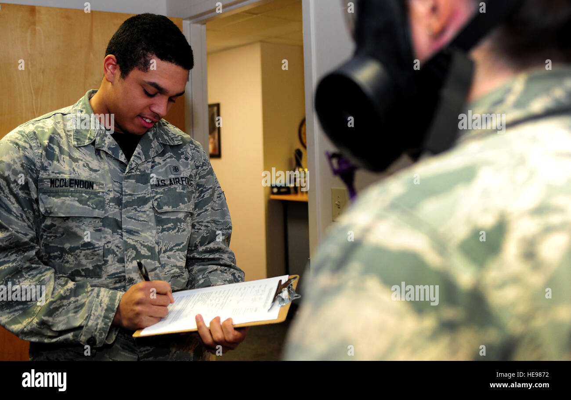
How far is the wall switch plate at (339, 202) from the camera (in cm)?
145.9
